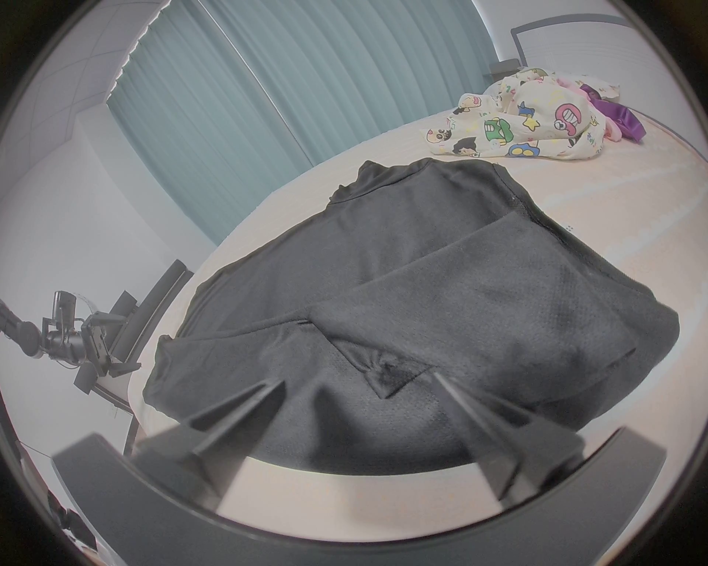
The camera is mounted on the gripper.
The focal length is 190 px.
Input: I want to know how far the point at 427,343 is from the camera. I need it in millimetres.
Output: 82
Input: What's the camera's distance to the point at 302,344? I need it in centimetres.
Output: 12.3
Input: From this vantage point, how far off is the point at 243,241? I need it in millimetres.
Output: 505
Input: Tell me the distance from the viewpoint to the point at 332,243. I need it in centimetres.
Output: 22.0
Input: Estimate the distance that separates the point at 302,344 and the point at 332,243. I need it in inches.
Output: 5.2
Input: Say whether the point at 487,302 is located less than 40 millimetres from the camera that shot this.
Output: no
